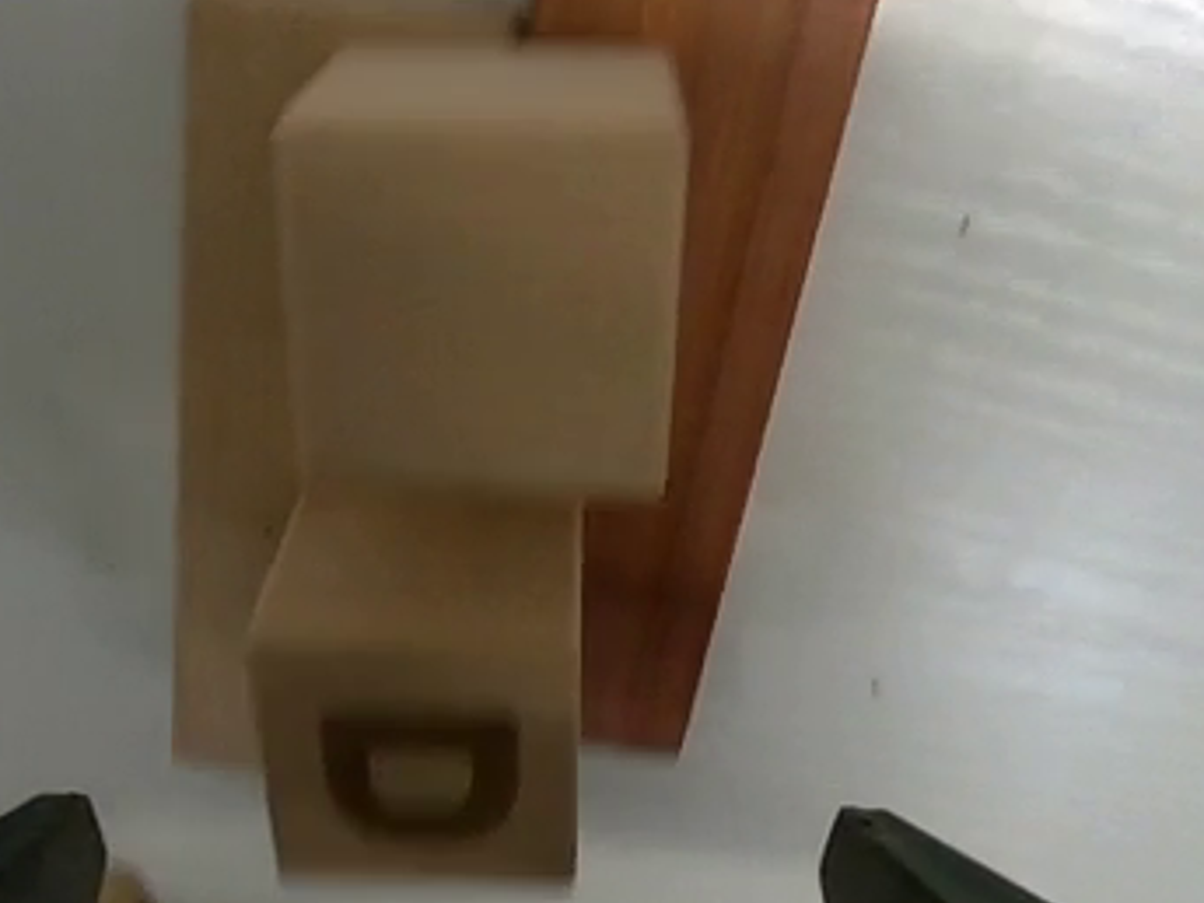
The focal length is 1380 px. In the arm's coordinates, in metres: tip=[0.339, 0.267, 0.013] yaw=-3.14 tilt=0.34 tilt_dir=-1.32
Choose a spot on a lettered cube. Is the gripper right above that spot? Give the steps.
Lettered cube: pixel (418, 726)
Going straight down, the gripper lands at: (451, 835)
Gap right in the image ≈ -0.002 m
Gap up in the image ≈ 0.023 m
Image right, in the arm's axes = (cos(yaw), sin(yaw)) = (cos(-3.14), sin(-3.14)) = (-1.000, -0.002)
Image up, in the arm's axes = (-sin(yaw), cos(yaw)) = (0.002, -1.000)
Move = gap right * image right + gap up * image up = -0.002 * (-1.000, -0.002) + 0.023 * (0.002, -1.000) = (0.002, -0.023) m
New position = tip + move = (0.339, 0.267) + (0.002, -0.023) = (0.341, 0.244) m
Distance to move = sqrt(0.002^2 + (-0.023)^2) = 0.023 m
Lined up (within 0.02 m)? 0.023 >= 0.02, so no
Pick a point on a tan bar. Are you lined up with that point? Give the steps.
Tan bar: pixel (229, 376)
Going straight down, the gripper lands at: (451, 835)
Gap right in the image ≈ -0.024 m
Gap up in the image ≈ 0.044 m
Image right, in the arm's axes = (cos(yaw), sin(yaw)) = (cos(-3.14), sin(-3.14)) = (-1.000, -0.002)
Image up, in the arm's axes = (-sin(yaw), cos(yaw)) = (0.002, -1.000)
Move = gap right * image right + gap up * image up = -0.024 * (-1.000, -0.002) + 0.044 * (0.002, -1.000) = (0.024, -0.044) m
New position = tip + move = (0.339, 0.267) + (0.024, -0.044) = (0.363, 0.223) m
Distance to move = sqrt(0.024^2 + (-0.044)^2) = 0.050 m
Lined up (within 0.02 m)? 0.050 >= 0.02, so no
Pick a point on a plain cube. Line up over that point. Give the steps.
Plain cube: pixel (477, 271)
Going straight down, the gripper lands at: (451, 835)
Gap right in the image ≈ 0.004 m
Gap up in the image ≈ 0.065 m
Image right, in the arm's axes = (cos(yaw), sin(yaw)) = (cos(-3.14), sin(-3.14)) = (-1.000, -0.002)
Image up, in the arm's axes = (-sin(yaw), cos(yaw)) = (0.002, -1.000)
Move = gap right * image right + gap up * image up = 0.004 * (-1.000, -0.002) + 0.065 * (0.002, -1.000) = (-0.004, -0.065) m
New position = tip + move = (0.339, 0.267) + (-0.004, -0.065) = (0.335, 0.202) m
Distance to move = sqrt((-0.004)^2 + (-0.065)^2) = 0.065 m
Lined up to begin with (within 0.02 m)? 0.065 >= 0.02, so no
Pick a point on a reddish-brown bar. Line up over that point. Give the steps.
Reddish-brown bar: pixel (733, 271)
Going straight down, the gripper lands at: (451, 835)
Gap right in the image ≈ 0.026 m
Gap up in the image ≈ 0.057 m
Image right, in the arm's axes = (cos(yaw), sin(yaw)) = (cos(-3.14), sin(-3.14)) = (-1.000, -0.002)
Image up, in the arm's axes = (-sin(yaw), cos(yaw)) = (0.002, -1.000)
Move = gap right * image right + gap up * image up = 0.026 * (-1.000, -0.002) + 0.057 * (0.002, -1.000) = (-0.026, -0.057) m
New position = tip + move = (0.339, 0.267) + (-0.026, -0.057) = (0.313, 0.210) m
Distance to move = sqrt((-0.026)^2 + (-0.057)^2) = 0.063 m
Lined up to begin with (within 0.02 m)? 0.063 >= 0.02, so no
